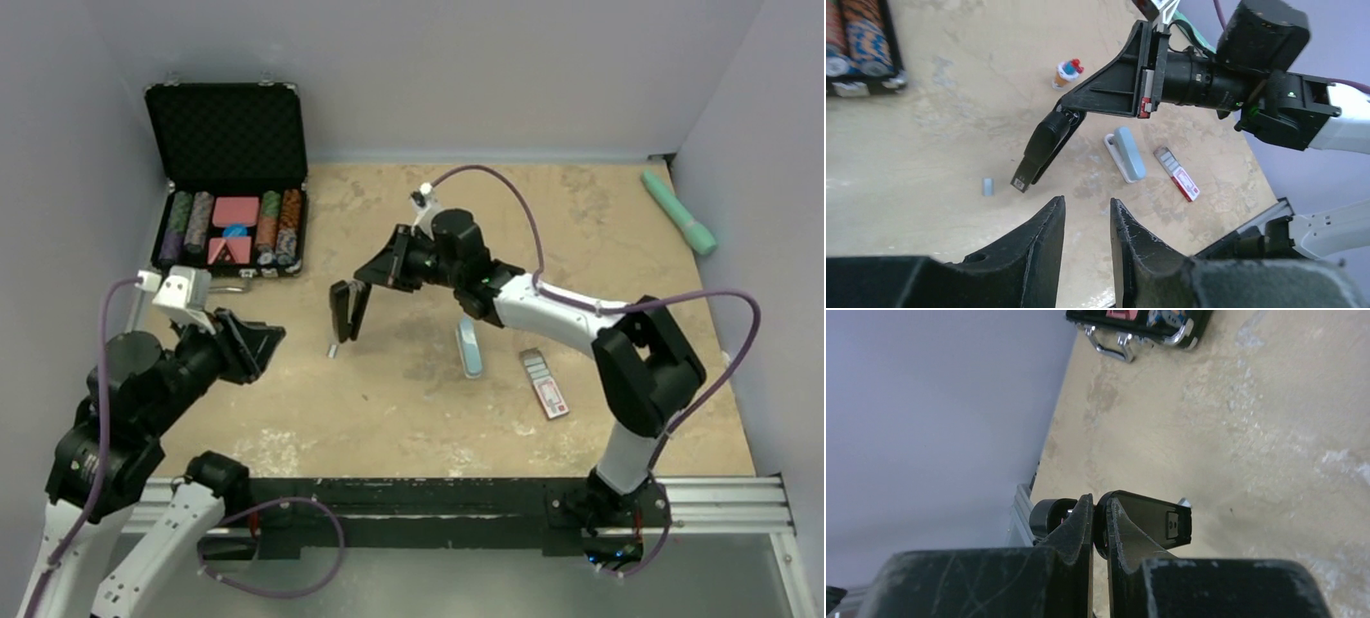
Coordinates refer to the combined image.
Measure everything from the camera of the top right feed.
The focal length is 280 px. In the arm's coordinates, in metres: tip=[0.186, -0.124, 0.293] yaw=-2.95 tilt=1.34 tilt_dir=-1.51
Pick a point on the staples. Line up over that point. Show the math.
Staples: pixel (988, 186)
Spot straight below the gripper: (994, 256)
Gap right in the image ≈ -0.025 m
Gap up in the image ≈ 0.097 m
Image right, in the arm's axes = (cos(yaw), sin(yaw)) = (cos(-2.95), sin(-2.95)) = (-0.982, -0.190)
Image up, in the arm's axes = (-sin(yaw), cos(yaw)) = (0.190, -0.982)
Move = gap right · image right + gap up · image up = -0.025 · (-0.982, -0.190) + 0.097 · (0.190, -0.982) = (0.043, -0.091) m
New position = tip + move = (0.186, -0.124) + (0.043, -0.091) = (0.229, -0.215) m
Distance to move = √(0.043² + (-0.091)²) = 0.101 m
Lined up to begin with (within 0.02 m)? 0.101 ≥ 0.02, so no
